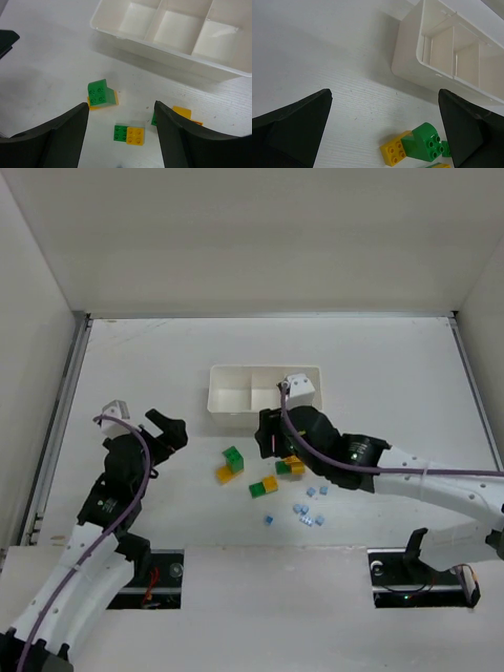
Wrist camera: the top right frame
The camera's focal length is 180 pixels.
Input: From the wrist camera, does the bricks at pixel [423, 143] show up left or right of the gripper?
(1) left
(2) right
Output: (2) right
